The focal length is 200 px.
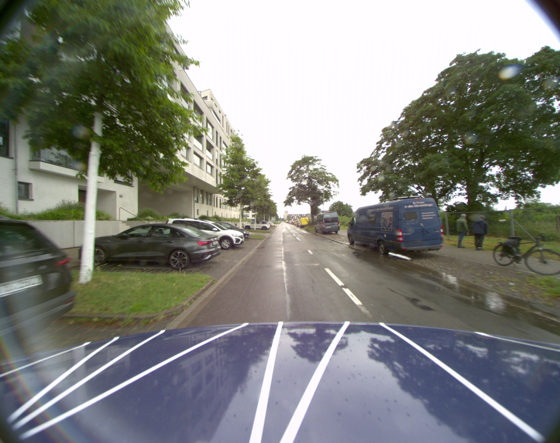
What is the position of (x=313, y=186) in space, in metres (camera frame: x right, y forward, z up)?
(5.49, 32.94, 6.12)

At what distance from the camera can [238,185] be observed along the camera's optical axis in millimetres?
18942

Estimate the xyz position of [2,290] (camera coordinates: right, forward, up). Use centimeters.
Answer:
(-254, 179, -61)

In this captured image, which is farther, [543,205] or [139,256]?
[543,205]

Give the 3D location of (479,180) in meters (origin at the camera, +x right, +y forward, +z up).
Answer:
(15.96, 15.83, 3.47)

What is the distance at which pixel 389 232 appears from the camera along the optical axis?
350 inches

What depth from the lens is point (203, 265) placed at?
6.22 m

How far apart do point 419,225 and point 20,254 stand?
34.3 ft

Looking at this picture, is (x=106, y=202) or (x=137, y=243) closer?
(x=137, y=243)

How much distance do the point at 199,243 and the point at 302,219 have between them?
43.4m

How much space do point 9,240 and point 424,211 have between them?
35.7 feet

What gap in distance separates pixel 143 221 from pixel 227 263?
11009 millimetres

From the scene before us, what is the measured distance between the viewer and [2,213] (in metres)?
7.44

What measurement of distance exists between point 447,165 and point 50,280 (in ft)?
74.2

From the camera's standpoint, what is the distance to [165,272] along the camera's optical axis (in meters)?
6.42

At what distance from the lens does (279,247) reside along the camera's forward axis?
500 inches

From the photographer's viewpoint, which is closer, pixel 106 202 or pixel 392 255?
pixel 392 255

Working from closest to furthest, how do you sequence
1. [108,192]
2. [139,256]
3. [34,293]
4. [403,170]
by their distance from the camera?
[34,293]
[139,256]
[108,192]
[403,170]

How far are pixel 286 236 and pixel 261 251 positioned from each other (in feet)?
36.2

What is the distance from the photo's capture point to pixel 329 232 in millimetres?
23793

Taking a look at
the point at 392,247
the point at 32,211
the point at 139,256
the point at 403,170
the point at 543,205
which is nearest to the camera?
the point at 139,256

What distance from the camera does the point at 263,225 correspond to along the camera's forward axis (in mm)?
32517

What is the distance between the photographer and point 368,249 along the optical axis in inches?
483
